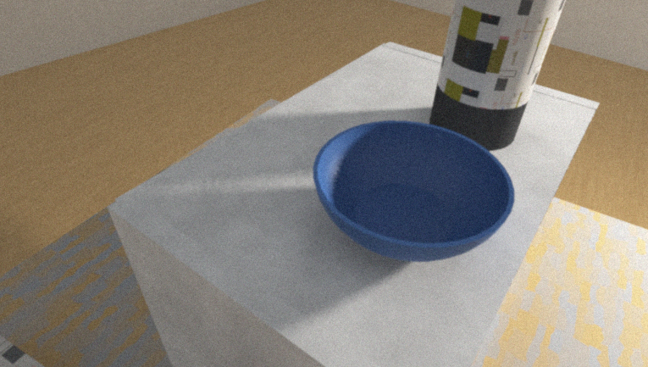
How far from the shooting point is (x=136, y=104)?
2.38 meters

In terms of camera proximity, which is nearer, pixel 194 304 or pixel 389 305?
pixel 389 305

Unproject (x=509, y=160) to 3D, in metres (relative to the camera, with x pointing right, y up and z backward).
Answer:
(0.152, 0.019, -0.346)

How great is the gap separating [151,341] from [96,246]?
0.648 feet

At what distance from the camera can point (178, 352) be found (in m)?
0.39

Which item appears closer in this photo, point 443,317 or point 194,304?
point 443,317

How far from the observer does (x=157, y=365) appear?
504 millimetres

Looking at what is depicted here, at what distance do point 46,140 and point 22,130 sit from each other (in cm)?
17.2

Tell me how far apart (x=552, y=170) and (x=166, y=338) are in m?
0.36

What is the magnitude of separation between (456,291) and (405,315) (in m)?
0.04

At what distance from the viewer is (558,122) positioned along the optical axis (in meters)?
0.39

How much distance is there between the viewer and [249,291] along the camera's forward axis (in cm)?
24.3

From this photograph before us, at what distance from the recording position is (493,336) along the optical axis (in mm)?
540

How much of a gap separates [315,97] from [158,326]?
256mm

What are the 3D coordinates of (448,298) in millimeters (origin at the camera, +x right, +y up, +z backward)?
(71, -66, -242)

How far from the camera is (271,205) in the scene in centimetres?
29.9

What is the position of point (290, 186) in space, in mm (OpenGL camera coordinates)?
(-25, -2, -314)

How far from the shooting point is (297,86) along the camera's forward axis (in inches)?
102.12

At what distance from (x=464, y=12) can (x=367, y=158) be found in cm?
12.6

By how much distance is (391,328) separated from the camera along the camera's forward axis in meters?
0.23
